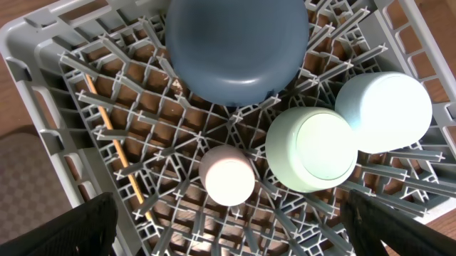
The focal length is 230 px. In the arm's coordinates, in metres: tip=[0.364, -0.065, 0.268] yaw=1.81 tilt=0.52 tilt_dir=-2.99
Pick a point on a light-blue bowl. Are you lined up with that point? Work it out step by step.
Light-blue bowl: at (385, 110)
Going straight down, the gripper lands at: (219, 171)
Offset right in the image ≈ 0.213 m
Offset up in the image ≈ 0.076 m
Image right, in the arm's axes = (cos(yaw), sin(yaw)) = (cos(1.81), sin(1.81)) = (-0.237, 0.972)
Image up, in the arm's axes = (-sin(yaw), cos(yaw)) = (-0.972, -0.237)
Move = offset right × image right + offset up × image up = 0.213 × (-0.237, 0.972) + 0.076 × (-0.972, -0.237) = (-0.124, 0.189) m
Goal = tip + move = (0.364, -0.065) + (-0.124, 0.189) = (0.240, 0.124) m
Distance to move = √((-0.124)² + 0.189²) = 0.226 m
Lined up (within 0.02 m)? 0.226 ≥ 0.02, so no
